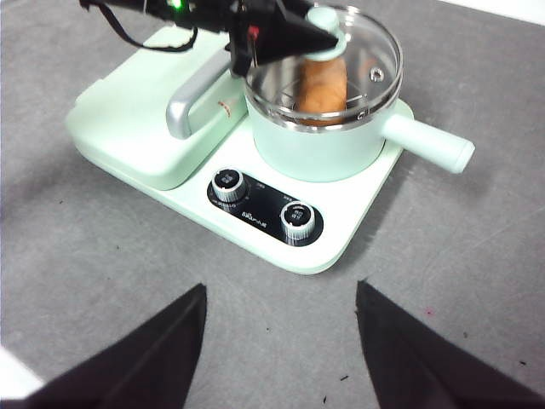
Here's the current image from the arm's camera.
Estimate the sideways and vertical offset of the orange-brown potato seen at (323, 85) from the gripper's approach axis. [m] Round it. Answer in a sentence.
You'd move 0.04 m to the right and 0.04 m up.
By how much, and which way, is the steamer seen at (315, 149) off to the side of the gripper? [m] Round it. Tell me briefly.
From here, 0.03 m to the right.
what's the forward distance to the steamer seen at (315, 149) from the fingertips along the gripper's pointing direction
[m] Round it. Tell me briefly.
Roughly 0.26 m ahead of the tips.
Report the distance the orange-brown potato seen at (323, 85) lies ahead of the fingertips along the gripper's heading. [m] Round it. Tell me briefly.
0.28 m more.
